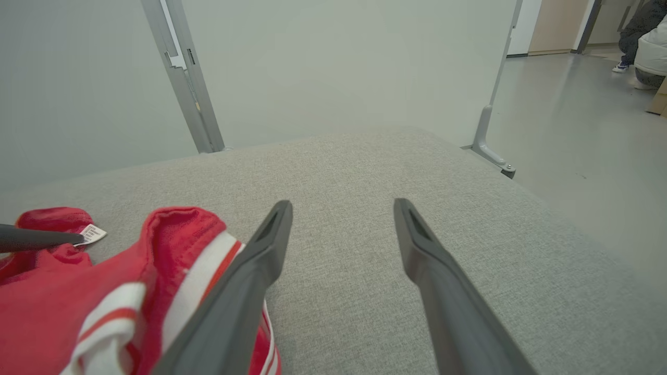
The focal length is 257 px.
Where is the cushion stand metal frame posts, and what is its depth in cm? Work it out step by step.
Pixel: (182, 78)
Edges: (170, 79), (201, 68)
Size in pixels = √((201 - 170)² + (79 - 68)²) = 33 px
True size ≈ 8.1 cm
Depth = focal length · true size / size in pixels = 257 · 8.1 / 33 = 63.1 cm
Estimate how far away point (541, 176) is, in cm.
101.6
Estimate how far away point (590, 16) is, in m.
3.074
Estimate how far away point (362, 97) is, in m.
0.801
